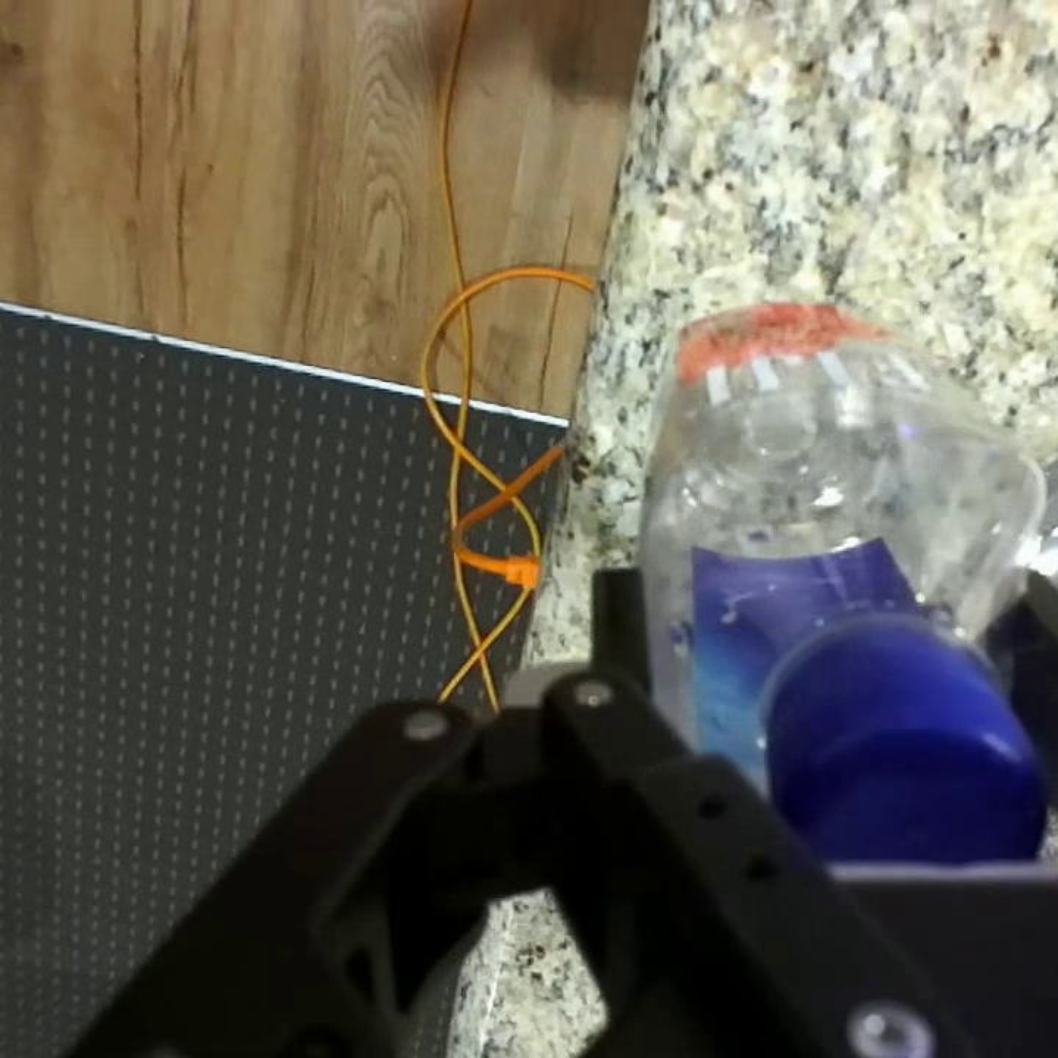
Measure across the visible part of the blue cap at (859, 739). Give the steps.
True size ≈ 2.9 cm
Edges: (767, 739), (1027, 739)
Apparent size = 1027 − 767 = 260 px
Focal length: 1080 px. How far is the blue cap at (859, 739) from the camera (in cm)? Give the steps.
Depth = focal length × true size / apparent size = 1080 × 2.9 / 260 = 12.0 cm
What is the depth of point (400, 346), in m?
1.171
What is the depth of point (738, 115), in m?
0.277
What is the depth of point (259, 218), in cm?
112.2
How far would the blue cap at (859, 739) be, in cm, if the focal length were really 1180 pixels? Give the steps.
Depth = focal length × true size / apparent size = 1180 × 2.9 / 260 = 13.2 cm
